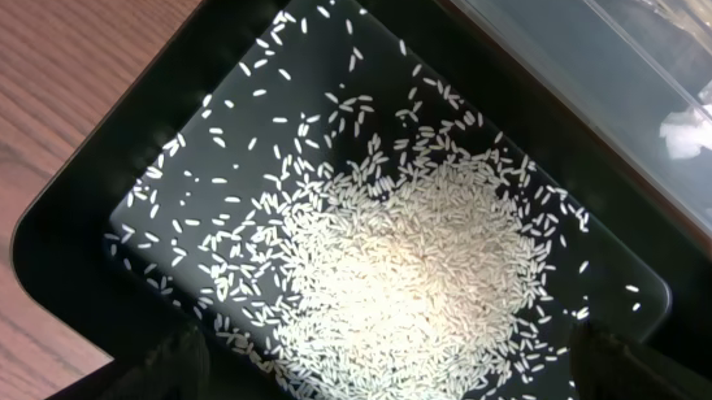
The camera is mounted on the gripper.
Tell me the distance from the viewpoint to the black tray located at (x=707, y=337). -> About 198 mm.
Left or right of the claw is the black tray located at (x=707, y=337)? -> right
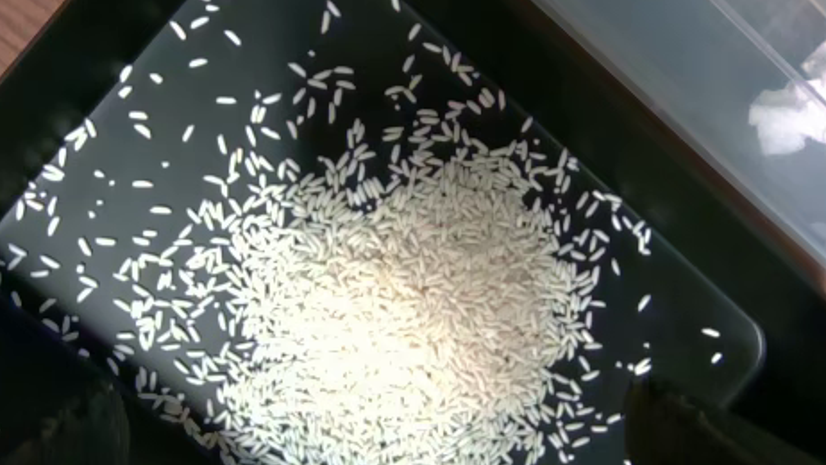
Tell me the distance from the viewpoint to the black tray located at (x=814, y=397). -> About 198 mm.
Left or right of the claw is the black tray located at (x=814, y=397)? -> right
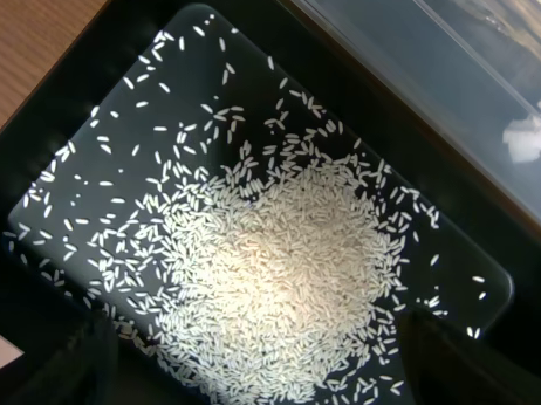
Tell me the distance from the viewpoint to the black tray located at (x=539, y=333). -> About 201 mm.
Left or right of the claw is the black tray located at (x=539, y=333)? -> right
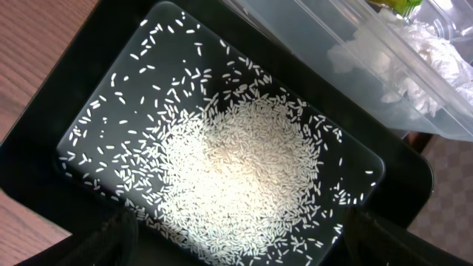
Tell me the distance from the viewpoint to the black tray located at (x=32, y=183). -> About 172 mm.
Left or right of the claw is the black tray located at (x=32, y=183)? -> left
